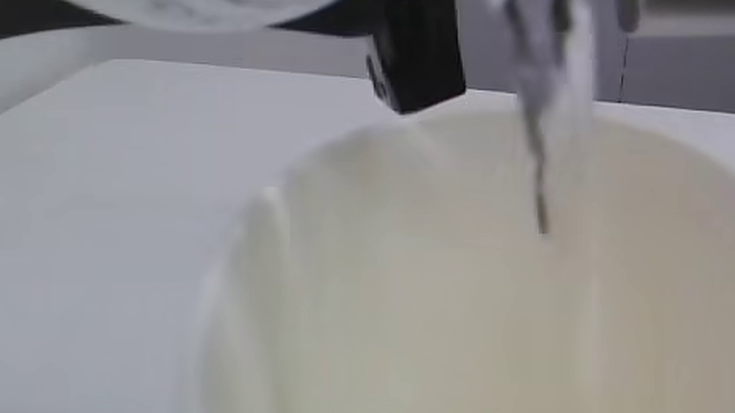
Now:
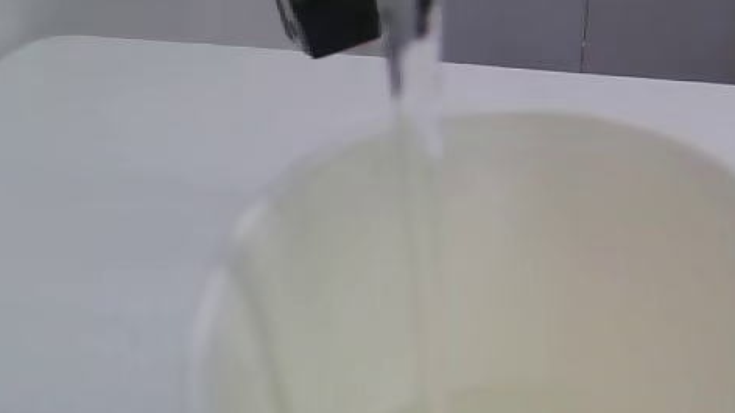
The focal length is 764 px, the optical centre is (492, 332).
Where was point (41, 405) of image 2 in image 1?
out of view
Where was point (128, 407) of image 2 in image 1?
out of view
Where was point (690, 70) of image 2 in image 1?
[729, 102]
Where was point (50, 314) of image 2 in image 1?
[101, 327]
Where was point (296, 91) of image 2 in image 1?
[342, 116]
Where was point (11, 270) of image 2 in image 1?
[65, 284]
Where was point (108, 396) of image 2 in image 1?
[154, 409]
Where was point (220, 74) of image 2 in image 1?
[269, 98]
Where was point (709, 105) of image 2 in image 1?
out of view
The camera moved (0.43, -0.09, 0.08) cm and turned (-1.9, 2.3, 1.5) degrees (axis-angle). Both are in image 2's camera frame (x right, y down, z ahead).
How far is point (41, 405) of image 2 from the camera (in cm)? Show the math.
Same point in image 1: out of view, so can't triangulate
Estimated depth ≈ 30.2 cm
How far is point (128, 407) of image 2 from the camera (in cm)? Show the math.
Same point in image 1: out of view, so can't triangulate
Estimated depth ≈ 30.3 cm
